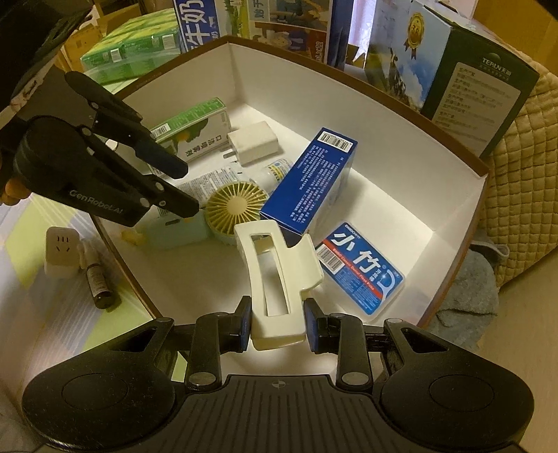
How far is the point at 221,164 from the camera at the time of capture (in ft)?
1.006

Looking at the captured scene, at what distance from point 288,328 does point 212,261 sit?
0.149 meters

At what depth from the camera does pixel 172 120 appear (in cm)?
26.8

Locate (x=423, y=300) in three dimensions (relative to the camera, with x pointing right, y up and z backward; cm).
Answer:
(9.2, -3.8, -14.4)

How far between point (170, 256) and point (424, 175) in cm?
27.0

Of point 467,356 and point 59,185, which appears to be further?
point 59,185

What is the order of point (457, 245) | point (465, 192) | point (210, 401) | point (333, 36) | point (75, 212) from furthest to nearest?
point (75, 212) → point (333, 36) → point (465, 192) → point (457, 245) → point (210, 401)

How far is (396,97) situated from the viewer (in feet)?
0.888

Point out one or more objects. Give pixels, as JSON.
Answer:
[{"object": "clip", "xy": [276, 272]}]

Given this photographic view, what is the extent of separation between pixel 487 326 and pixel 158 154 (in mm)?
667

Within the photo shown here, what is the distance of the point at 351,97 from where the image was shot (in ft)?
0.723

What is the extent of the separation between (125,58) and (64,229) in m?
0.388

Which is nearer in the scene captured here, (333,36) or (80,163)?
(80,163)

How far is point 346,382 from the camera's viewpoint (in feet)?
0.186

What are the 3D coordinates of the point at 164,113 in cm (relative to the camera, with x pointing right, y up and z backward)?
(-14.4, 16.2, -28.0)

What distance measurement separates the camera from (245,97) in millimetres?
341

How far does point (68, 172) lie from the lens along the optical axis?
90mm

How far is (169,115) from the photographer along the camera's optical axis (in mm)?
287
